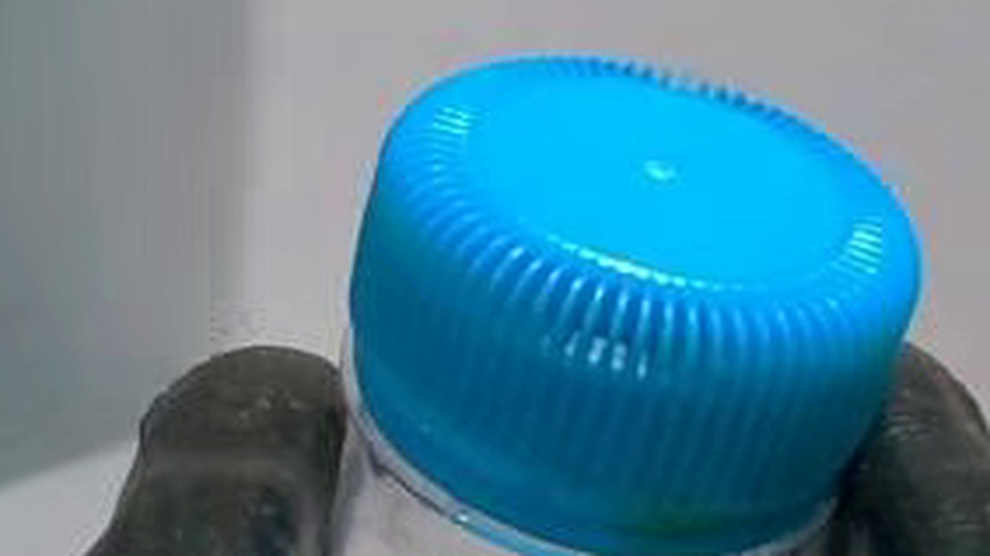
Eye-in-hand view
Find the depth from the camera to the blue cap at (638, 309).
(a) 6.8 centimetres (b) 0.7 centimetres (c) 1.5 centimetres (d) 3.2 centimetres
a
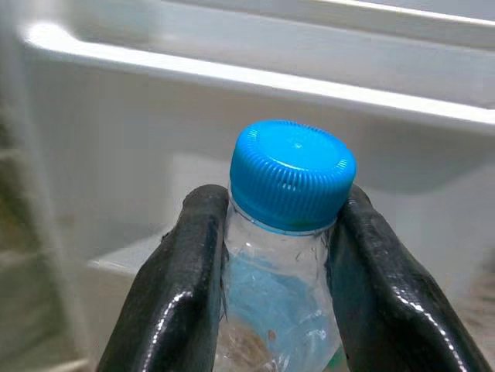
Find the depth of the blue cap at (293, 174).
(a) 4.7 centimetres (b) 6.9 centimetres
b
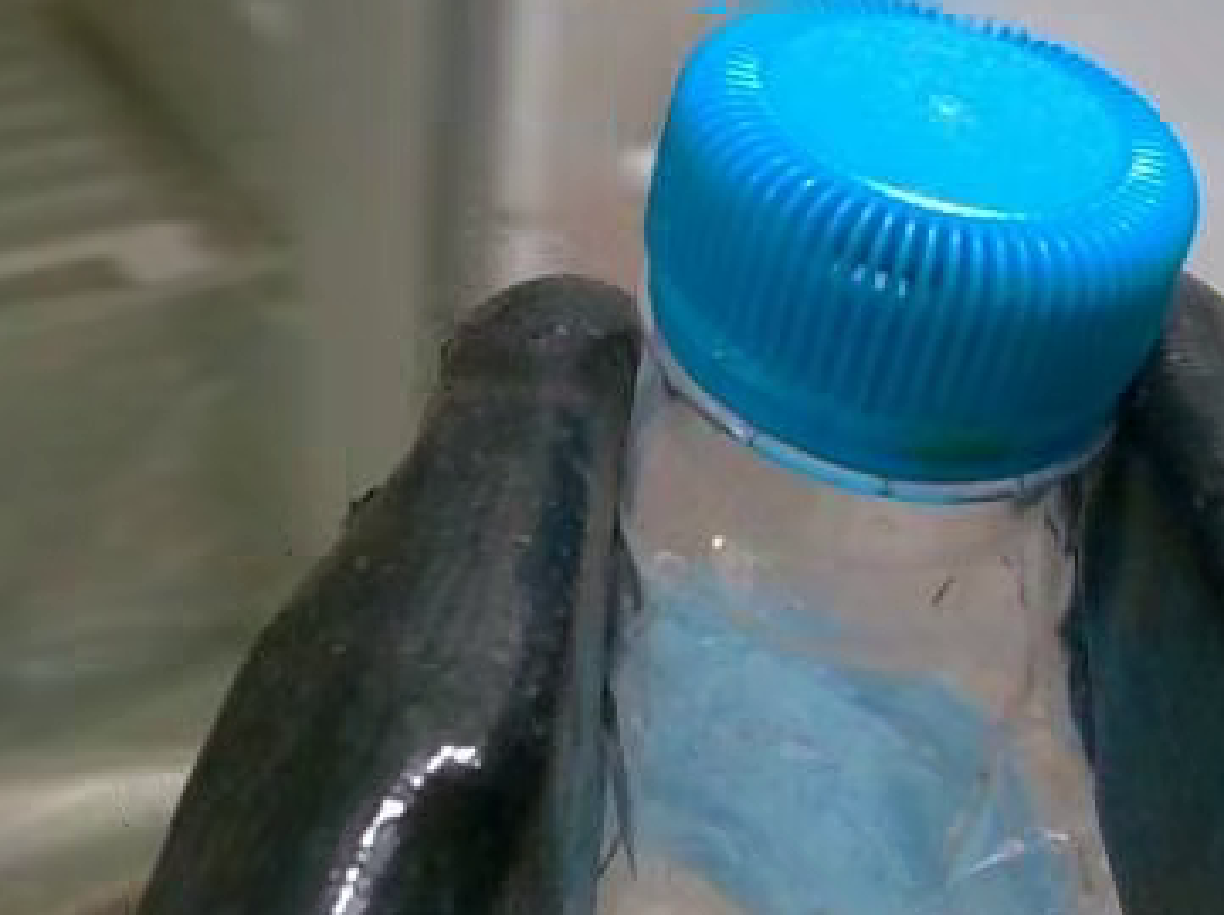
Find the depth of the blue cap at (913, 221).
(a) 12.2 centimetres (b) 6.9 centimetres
b
